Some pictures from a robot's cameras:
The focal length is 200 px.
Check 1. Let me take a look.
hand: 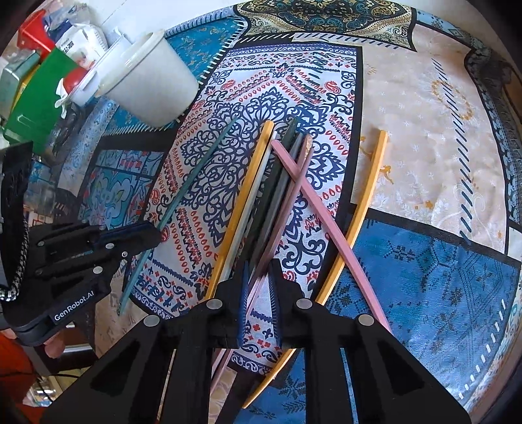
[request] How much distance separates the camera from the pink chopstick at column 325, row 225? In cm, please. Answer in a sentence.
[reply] The camera is separated from the pink chopstick at column 325, row 225 by 12.1 cm.
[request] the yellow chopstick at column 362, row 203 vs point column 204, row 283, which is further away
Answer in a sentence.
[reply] Given the yellow chopstick at column 362, row 203 and point column 204, row 283, the farther one from the lens is point column 204, row 283.
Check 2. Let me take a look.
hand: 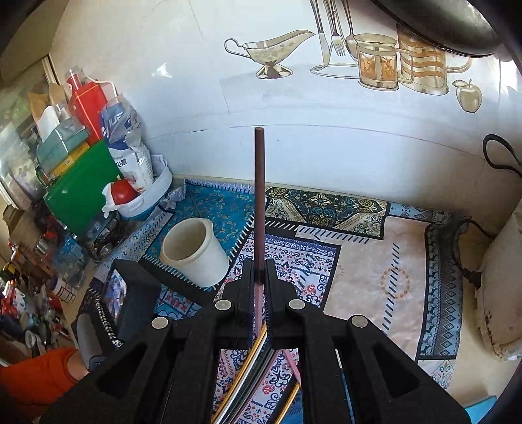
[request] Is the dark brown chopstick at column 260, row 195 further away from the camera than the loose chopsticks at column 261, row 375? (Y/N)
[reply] N.
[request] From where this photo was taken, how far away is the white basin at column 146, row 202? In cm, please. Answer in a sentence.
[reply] Judging by eye, the white basin at column 146, row 202 is 43.6 cm from the camera.
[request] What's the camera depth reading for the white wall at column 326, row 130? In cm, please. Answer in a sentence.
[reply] Judging by eye, the white wall at column 326, row 130 is 27.3 cm from the camera.
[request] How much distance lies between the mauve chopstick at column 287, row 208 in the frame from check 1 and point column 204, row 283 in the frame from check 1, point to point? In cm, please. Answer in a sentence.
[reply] In the real scene, the mauve chopstick at column 287, row 208 in the frame from check 1 and point column 204, row 283 in the frame from check 1 are separated by 8.3 cm, point to point.
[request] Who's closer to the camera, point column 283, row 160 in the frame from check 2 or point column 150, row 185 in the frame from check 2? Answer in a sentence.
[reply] Of point column 283, row 160 in the frame from check 2 and point column 150, row 185 in the frame from check 2, the shallower in depth is point column 283, row 160 in the frame from check 2.
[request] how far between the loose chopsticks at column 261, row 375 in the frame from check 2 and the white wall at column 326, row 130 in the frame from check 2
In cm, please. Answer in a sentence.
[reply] Measured in 3D, the distance from the loose chopsticks at column 261, row 375 in the frame from check 2 to the white wall at column 326, row 130 in the frame from check 2 is 36.9 cm.
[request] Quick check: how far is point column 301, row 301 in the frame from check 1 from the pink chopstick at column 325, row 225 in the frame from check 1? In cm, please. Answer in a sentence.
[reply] Going straight from point column 301, row 301 in the frame from check 1 to the pink chopstick at column 325, row 225 in the frame from check 1 covers 5.9 cm.
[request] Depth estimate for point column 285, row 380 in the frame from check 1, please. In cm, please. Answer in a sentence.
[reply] Looking through the camera, point column 285, row 380 in the frame from check 1 is about 10.7 cm away.
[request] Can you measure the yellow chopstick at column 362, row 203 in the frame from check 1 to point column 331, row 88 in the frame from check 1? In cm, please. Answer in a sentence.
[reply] Between the yellow chopstick at column 362, row 203 in the frame from check 1 and point column 331, row 88 in the frame from check 1, the distance is 10.9 cm.
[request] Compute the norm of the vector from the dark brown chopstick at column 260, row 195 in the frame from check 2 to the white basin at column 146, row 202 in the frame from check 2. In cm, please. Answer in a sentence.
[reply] The dark brown chopstick at column 260, row 195 in the frame from check 2 and the white basin at column 146, row 202 in the frame from check 2 are 42.3 cm apart.
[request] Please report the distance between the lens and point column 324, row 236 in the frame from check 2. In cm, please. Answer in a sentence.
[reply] Point column 324, row 236 in the frame from check 2 has a depth from the camera of 34.8 cm.
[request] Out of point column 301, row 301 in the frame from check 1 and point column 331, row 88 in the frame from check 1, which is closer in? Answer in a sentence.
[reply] Of point column 301, row 301 in the frame from check 1 and point column 331, row 88 in the frame from check 1, the shallower in depth is point column 301, row 301 in the frame from check 1.
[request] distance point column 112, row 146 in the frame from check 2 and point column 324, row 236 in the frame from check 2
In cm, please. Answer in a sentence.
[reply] Point column 112, row 146 in the frame from check 2 and point column 324, row 236 in the frame from check 2 are 49.2 cm apart.
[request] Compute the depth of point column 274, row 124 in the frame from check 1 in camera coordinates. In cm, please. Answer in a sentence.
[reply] Point column 274, row 124 in the frame from check 1 has a depth from the camera of 15.5 cm.
